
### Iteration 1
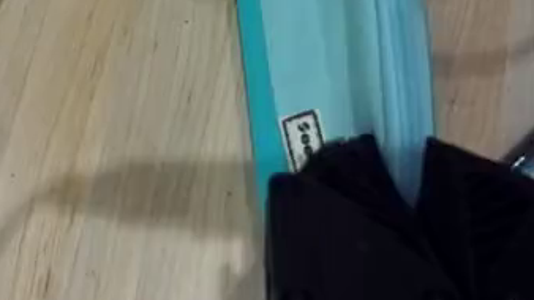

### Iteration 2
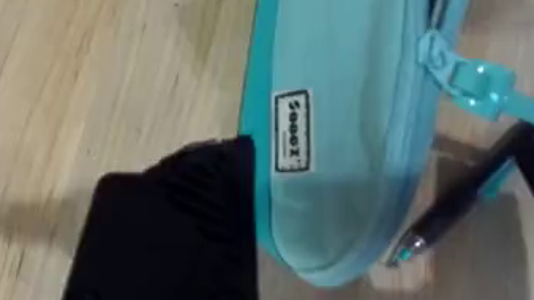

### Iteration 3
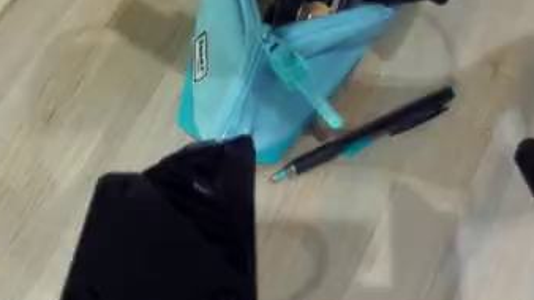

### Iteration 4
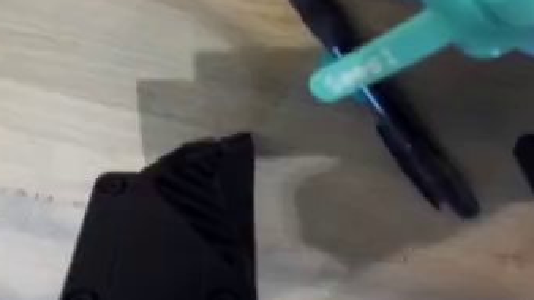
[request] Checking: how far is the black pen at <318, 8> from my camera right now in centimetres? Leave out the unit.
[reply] 17.6
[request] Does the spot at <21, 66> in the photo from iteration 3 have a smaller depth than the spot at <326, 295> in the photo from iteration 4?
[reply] no
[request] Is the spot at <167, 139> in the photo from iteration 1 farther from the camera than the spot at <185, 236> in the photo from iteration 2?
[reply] yes
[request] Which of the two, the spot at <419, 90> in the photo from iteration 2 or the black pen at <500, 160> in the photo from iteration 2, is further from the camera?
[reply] black pen at <500, 160> in the photo from iteration 2
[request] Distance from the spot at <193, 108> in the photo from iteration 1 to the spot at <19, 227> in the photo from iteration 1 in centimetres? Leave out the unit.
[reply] 9.7
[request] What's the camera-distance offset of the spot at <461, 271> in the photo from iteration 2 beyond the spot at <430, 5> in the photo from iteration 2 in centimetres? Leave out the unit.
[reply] 8.3
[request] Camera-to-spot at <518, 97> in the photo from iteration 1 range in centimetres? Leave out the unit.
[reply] 28.0
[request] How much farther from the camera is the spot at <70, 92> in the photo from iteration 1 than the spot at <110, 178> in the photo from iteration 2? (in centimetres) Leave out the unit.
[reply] 11.5
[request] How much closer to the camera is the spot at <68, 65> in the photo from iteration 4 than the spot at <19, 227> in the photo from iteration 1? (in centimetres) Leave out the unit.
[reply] 7.7
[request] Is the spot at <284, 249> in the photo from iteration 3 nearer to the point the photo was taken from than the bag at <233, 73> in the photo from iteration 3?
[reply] no
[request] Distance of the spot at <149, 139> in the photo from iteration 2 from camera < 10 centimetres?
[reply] no
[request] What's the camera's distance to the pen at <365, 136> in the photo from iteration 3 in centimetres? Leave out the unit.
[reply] 40.5
